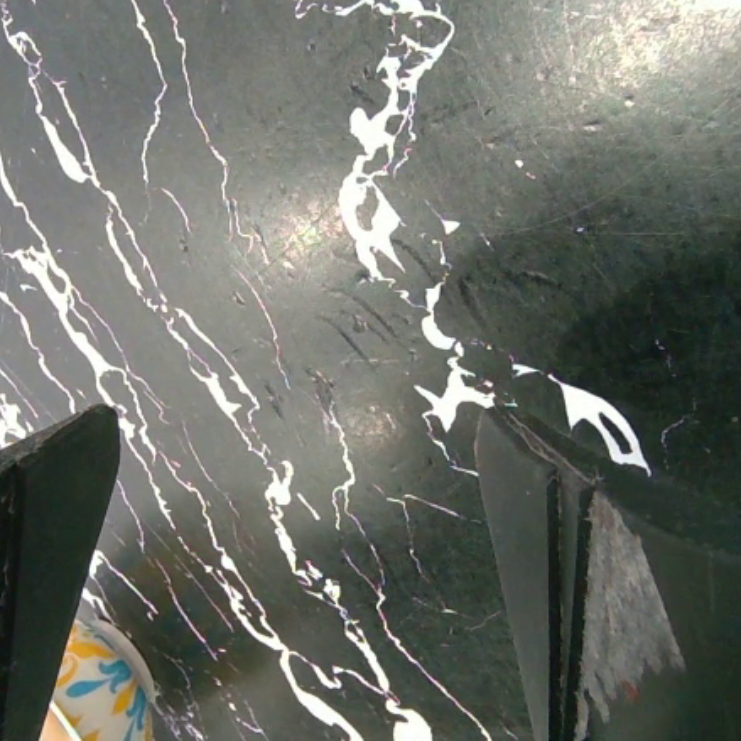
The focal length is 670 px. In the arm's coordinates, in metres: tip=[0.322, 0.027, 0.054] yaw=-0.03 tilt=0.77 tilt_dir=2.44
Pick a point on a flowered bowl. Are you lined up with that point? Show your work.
Flowered bowl: pixel (105, 689)
Spot straight below the gripper: (393, 354)
Gap right in the picture ≈ -0.128 m
Gap up in the picture ≈ -0.202 m
Picture right, in the arm's axes = (cos(yaw), sin(yaw)) = (cos(-0.03), sin(-0.03)) = (1.000, -0.030)
Picture up, in the arm's axes = (-sin(yaw), cos(yaw)) = (0.030, 1.000)
Move = gap right × picture right + gap up × picture up = -0.128 × (1.000, -0.030) + (-0.202) × (0.030, 1.000) = (-0.134, -0.198) m
New position = tip + move = (0.322, 0.027) + (-0.134, -0.198) = (0.188, -0.171) m
Length of the move = √((-0.134)² + (-0.198)²) = 0.239 m
Lined up (within 0.02 m)? 0.239 ≥ 0.02, so no
